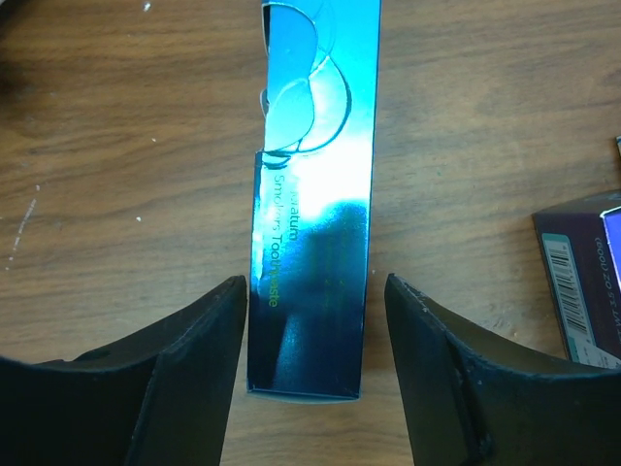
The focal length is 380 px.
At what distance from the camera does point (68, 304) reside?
0.597 feet

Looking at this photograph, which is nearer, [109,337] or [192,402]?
[192,402]

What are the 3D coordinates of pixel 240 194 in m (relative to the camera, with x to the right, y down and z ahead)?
(-0.036, -0.020, 0.175)

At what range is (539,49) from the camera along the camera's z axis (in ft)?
0.541

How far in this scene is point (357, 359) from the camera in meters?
0.127

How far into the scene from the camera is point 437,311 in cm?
10.8

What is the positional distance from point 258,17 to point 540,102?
0.131m

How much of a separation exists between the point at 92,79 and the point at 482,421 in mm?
204

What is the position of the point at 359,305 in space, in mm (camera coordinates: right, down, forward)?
(14, 22, 126)

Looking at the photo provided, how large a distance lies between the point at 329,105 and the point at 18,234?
0.539ft

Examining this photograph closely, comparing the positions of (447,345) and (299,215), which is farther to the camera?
(299,215)

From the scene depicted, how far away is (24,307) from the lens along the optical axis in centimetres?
18.3

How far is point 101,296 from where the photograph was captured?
0.593 feet

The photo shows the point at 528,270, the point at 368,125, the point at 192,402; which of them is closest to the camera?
the point at 192,402

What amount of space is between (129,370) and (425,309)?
0.250 feet

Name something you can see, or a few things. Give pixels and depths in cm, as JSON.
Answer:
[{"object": "blue toothpaste box", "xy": [316, 194], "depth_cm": 12.5}]

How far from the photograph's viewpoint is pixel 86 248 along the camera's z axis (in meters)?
0.180

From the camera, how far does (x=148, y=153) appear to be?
17.6 cm
